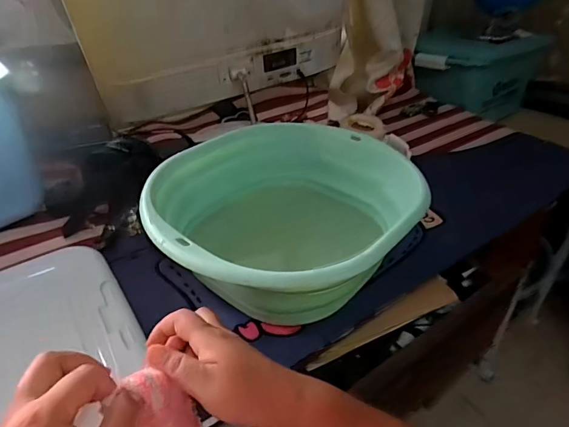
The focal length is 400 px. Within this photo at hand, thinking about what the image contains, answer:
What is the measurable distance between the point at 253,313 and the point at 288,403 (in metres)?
0.167

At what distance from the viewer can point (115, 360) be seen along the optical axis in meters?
0.422

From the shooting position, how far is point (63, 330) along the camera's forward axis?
0.453 meters

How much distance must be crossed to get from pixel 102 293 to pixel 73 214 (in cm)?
22.1

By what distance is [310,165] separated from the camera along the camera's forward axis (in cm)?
60.3

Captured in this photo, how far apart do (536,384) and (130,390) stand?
1.366 meters

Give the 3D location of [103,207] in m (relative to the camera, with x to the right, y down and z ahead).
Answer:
(-0.298, -0.009, 0.663)

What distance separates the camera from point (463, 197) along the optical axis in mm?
810

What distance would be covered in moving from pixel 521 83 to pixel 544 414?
3.336ft

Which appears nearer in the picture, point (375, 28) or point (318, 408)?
point (318, 408)

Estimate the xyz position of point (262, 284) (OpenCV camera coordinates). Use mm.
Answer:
(-22, 72, 409)

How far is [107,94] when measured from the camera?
0.739m

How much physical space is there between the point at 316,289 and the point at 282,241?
7.49 inches

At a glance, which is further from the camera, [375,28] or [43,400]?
[375,28]

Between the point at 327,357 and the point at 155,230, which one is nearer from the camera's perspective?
the point at 155,230

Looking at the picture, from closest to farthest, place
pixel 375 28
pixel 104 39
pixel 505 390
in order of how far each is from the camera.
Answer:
pixel 104 39 → pixel 375 28 → pixel 505 390

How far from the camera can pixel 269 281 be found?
1.340 ft

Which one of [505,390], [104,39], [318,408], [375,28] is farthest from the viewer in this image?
[505,390]

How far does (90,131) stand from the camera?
31.15 inches

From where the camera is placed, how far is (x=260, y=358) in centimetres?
32.5

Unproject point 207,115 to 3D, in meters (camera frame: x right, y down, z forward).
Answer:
(-0.180, -0.230, 0.944)

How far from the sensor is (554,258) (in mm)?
1216

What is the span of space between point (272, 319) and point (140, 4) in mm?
579
